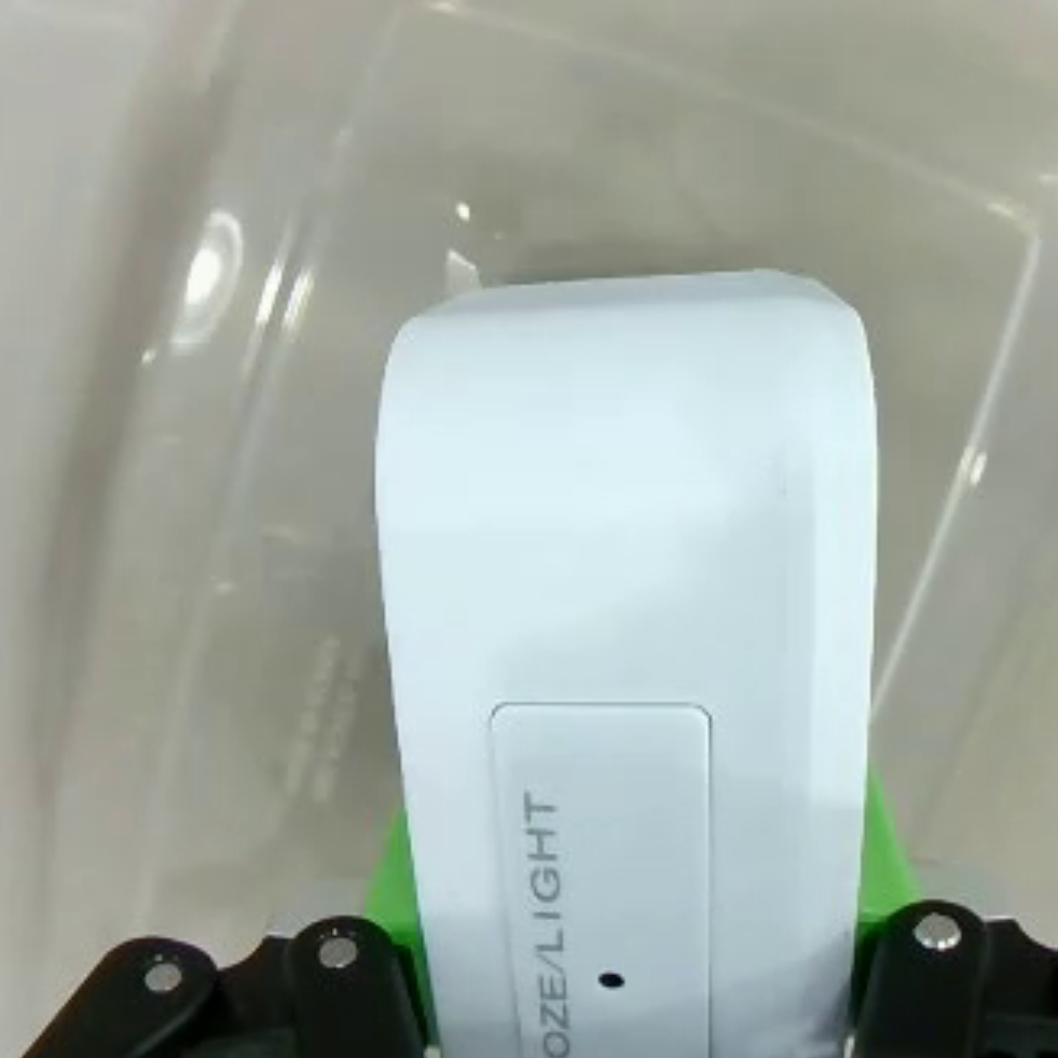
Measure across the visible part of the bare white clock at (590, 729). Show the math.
Actual size ≈ 4.1 cm
Opposite edges: (396, 729), (865, 729)
Apparent size = 865 − 396 = 469 px
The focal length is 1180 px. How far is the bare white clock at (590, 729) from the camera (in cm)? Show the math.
Distance from the camera = focal length × actual size / apparent size = 1180 × 4.1 / 469 = 10.3 cm
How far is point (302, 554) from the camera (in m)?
0.187
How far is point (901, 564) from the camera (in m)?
0.198
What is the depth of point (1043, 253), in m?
0.186
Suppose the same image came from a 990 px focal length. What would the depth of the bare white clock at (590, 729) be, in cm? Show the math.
Distance from the camera = focal length × actual size / apparent size = 990 × 4.1 / 469 = 8.7 cm
